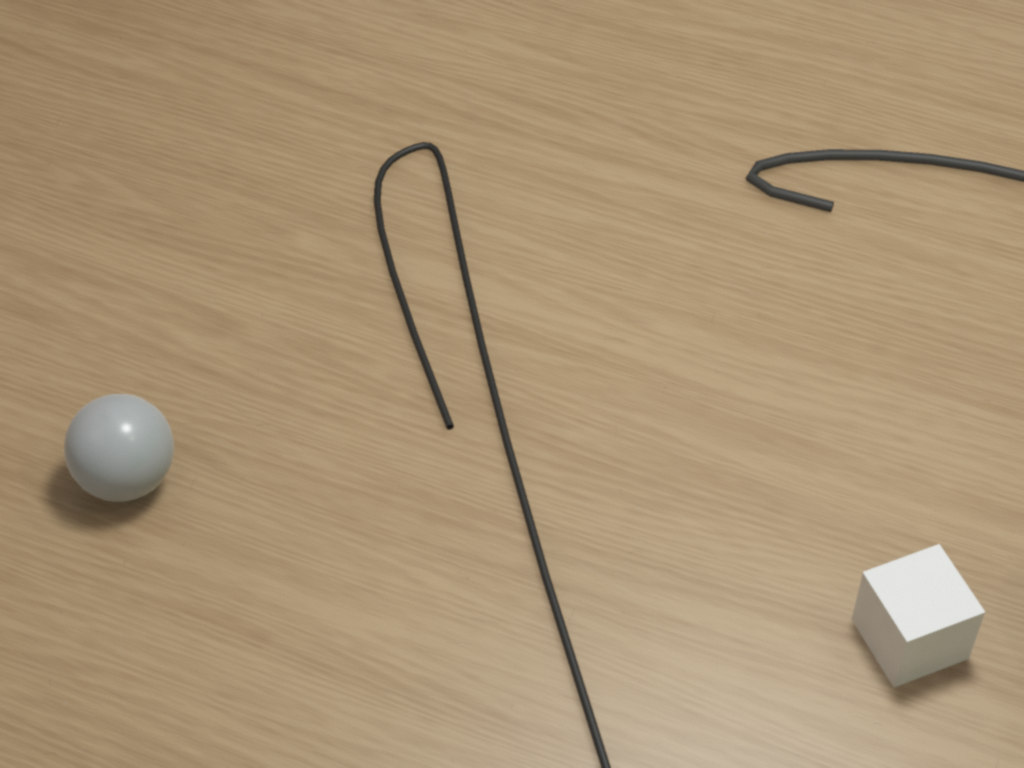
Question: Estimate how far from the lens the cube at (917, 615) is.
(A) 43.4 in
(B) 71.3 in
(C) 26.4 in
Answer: (C)

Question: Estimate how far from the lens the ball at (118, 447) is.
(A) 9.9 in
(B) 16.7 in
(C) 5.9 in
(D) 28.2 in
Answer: (D)

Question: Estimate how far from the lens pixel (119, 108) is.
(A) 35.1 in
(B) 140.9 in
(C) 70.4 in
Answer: (A)

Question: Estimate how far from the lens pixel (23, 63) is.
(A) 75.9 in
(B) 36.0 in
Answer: (B)

